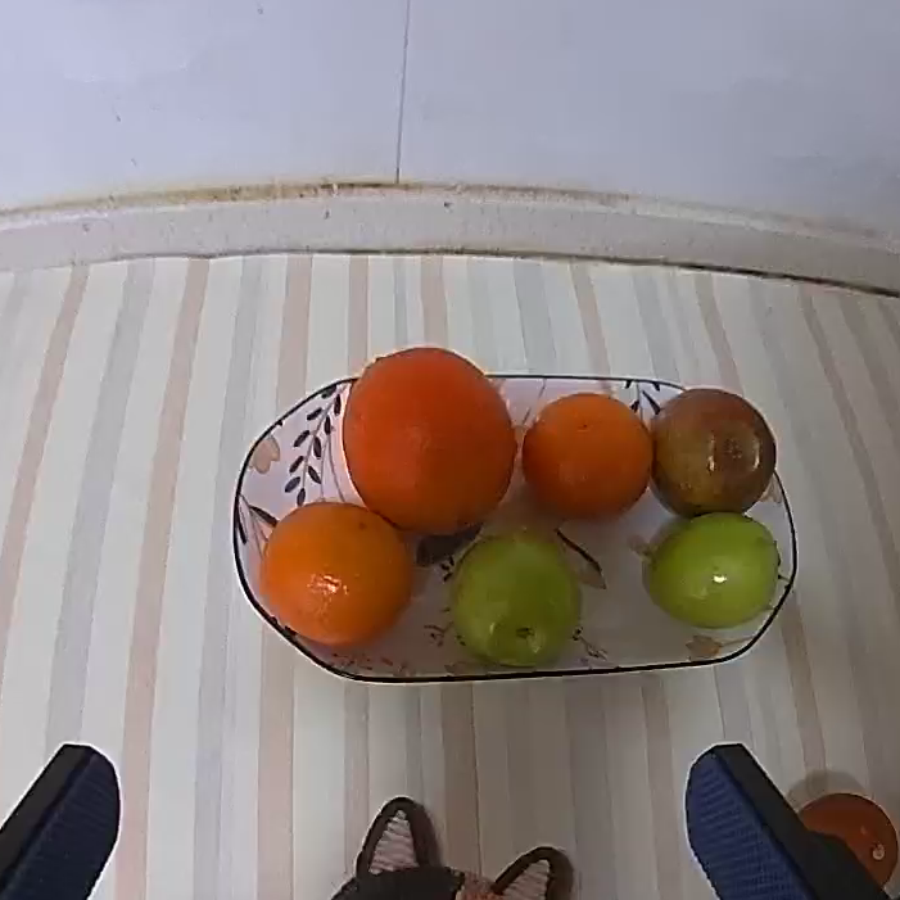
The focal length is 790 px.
Q: From this photo, how wide is the green apple at (510, 589)?
a. 11 cm
b. 5 cm
A: b.
Q: whats closer to the camera the green apple at (510, 589) or the flowered plate at (297, 462)
a. the flowered plate
b. the green apple
A: b.
Q: Tell me the distance between the flowered plate at (297, 462) and the green apple at (510, 589).
a. 27 cm
b. 13 cm
c. 54 cm
A: b.
